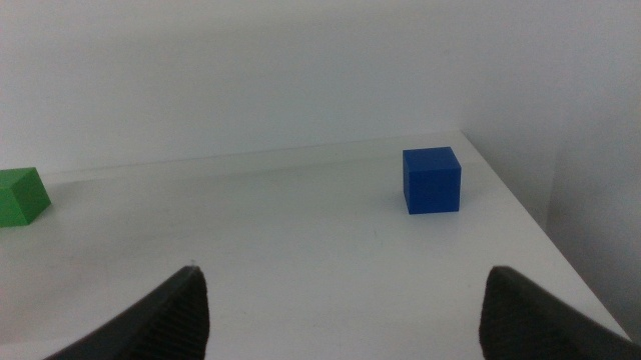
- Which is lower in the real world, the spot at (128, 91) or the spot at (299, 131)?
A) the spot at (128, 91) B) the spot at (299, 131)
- B)
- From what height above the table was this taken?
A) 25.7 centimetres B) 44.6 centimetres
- A)
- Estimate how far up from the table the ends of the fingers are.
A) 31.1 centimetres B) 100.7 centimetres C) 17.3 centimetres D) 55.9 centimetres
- C)
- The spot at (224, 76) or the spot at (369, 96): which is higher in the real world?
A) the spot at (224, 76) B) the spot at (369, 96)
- A)
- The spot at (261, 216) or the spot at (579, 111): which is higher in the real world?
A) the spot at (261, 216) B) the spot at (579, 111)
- B)
